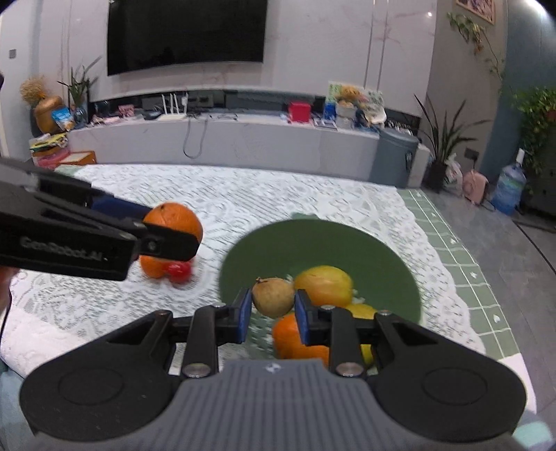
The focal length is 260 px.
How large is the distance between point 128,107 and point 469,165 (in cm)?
291.8

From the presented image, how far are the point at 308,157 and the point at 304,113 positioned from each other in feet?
0.99

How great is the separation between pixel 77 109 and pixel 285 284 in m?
2.40

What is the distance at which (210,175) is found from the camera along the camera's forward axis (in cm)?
59.1

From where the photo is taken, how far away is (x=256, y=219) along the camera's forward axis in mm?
450

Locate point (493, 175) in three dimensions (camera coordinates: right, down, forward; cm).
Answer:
(201.8, -54.1, 171.1)

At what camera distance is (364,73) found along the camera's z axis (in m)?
1.47

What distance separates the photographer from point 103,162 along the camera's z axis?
1.68 m

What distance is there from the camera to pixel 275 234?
30.2 centimetres

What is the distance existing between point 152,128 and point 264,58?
2.928 feet

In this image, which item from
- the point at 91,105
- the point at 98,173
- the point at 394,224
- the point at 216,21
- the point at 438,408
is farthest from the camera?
the point at 91,105

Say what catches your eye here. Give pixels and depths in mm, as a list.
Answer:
- small brownish-yellow round fruit (274,297): 137 mm
- small red fruit (180,271): 308 mm

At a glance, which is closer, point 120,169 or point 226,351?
point 226,351

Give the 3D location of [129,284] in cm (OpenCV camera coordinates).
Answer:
(-19.4, 6.9, 30.5)

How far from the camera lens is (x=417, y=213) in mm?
520

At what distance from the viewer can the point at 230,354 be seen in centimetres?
24.6

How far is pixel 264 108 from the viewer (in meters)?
1.72

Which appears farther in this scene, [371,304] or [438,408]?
[371,304]
